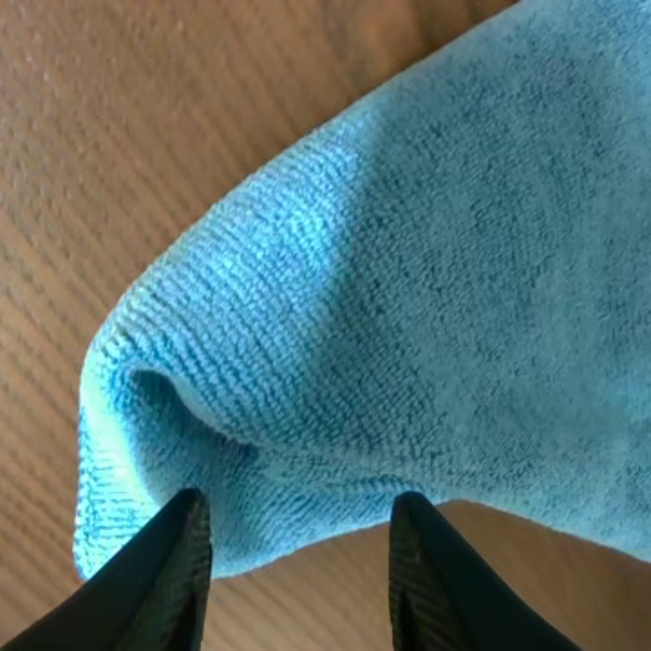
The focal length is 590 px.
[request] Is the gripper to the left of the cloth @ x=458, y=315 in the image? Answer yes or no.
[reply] Yes.
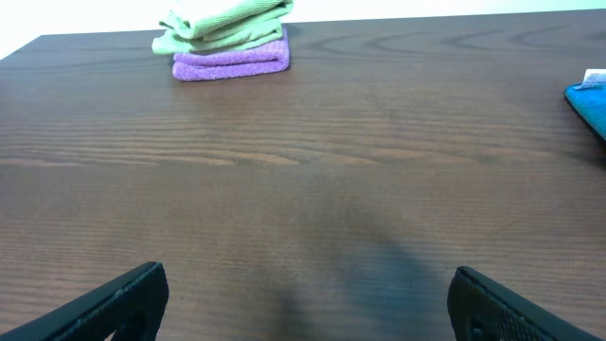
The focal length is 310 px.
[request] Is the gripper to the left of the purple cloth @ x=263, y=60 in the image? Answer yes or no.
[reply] No.
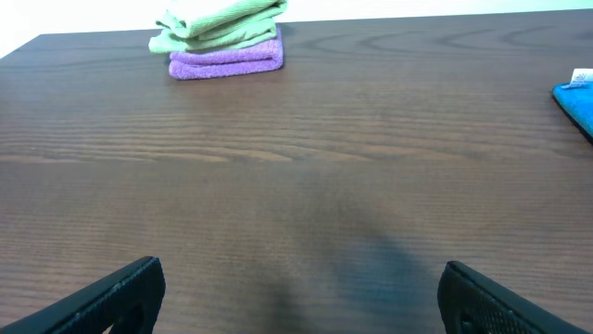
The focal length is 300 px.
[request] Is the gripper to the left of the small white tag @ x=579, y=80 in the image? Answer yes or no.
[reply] Yes.
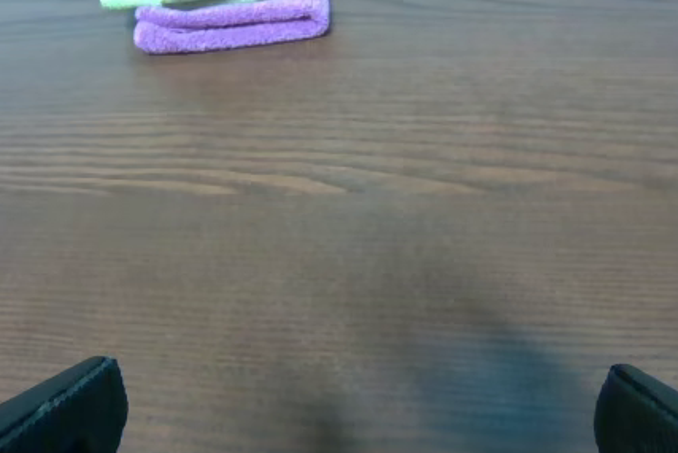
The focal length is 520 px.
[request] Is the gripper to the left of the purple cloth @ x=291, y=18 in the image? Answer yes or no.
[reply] No.
